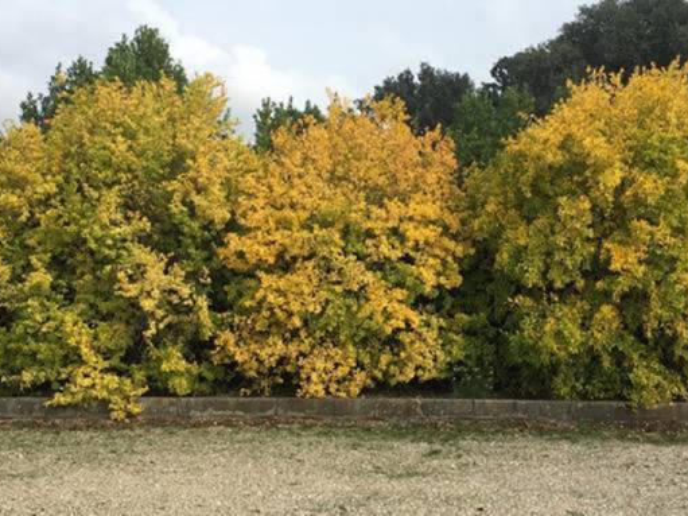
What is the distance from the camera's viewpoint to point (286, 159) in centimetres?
892

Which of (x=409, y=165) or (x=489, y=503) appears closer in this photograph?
(x=489, y=503)

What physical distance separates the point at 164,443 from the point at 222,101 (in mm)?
4480

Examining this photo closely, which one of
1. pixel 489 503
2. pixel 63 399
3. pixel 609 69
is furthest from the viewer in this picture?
pixel 609 69

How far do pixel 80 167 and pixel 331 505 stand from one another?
5.33 metres

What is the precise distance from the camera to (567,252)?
830 centimetres

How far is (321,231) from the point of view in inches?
332

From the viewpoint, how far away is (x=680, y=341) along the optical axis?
26.5 ft

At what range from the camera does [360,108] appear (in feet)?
32.5

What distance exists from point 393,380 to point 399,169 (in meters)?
2.31

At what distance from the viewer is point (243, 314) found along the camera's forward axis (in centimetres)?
854

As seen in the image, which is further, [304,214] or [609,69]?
[609,69]

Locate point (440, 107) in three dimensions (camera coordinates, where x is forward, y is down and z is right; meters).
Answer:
(32.26, -5.98, 3.84)

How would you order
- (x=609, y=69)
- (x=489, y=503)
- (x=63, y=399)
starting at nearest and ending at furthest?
(x=489, y=503) → (x=63, y=399) → (x=609, y=69)

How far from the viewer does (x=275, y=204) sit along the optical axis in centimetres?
873

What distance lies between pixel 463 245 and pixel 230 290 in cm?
257

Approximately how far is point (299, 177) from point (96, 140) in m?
2.19

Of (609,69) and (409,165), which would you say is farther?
(609,69)

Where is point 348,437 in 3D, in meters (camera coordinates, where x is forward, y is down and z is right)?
(7.36, 1.62, 0.04)

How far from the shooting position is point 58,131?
9153 mm

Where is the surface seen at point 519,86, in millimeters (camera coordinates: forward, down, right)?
(25975, -5463, 5594)

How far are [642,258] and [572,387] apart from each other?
152 cm

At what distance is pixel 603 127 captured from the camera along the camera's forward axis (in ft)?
28.4
